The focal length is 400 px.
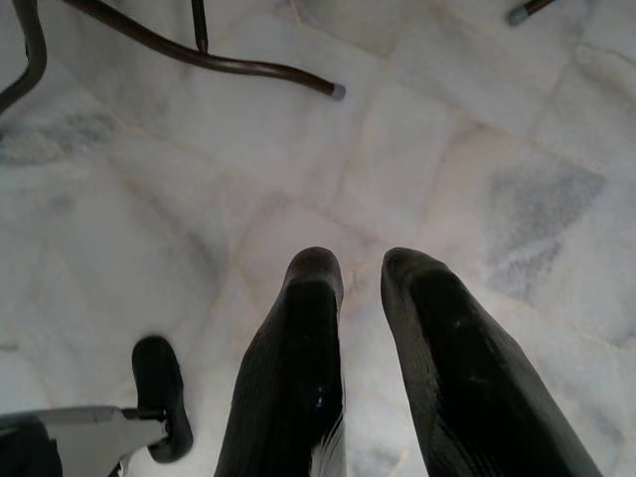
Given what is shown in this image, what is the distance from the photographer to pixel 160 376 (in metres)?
0.61

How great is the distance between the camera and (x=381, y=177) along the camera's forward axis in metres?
0.67

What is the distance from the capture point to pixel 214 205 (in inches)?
26.62

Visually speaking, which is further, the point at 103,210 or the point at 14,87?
the point at 103,210

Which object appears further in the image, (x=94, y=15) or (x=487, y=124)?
(x=487, y=124)

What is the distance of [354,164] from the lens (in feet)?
2.21

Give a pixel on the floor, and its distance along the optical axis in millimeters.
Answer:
(477,150), 668 millimeters

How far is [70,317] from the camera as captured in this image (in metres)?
0.66

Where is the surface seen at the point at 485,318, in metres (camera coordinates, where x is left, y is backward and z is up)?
(-0.030, -0.072, -0.014)

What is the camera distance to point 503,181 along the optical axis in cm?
66.0

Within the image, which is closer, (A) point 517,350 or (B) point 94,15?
(A) point 517,350

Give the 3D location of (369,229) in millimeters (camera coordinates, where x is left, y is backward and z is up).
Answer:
(-83, -659, 14)

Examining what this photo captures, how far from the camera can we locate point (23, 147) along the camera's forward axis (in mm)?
707

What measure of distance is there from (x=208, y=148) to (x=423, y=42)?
420mm

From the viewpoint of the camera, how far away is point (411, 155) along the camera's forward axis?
67.1 cm

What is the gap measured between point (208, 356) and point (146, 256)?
0.19m

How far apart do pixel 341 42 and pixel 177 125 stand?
32.5 cm

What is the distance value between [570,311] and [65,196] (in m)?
0.86
